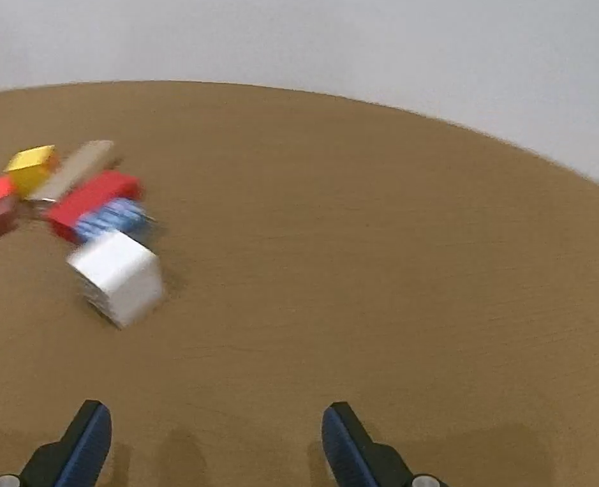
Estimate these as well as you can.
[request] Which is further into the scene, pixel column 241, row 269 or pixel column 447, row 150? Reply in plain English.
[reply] I think pixel column 447, row 150.
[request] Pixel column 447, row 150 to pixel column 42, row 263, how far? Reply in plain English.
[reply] About 35.9 cm.
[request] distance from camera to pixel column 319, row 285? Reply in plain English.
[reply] Depth: 22.8 cm.
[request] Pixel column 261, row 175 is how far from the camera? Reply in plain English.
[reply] Around 30.3 cm.
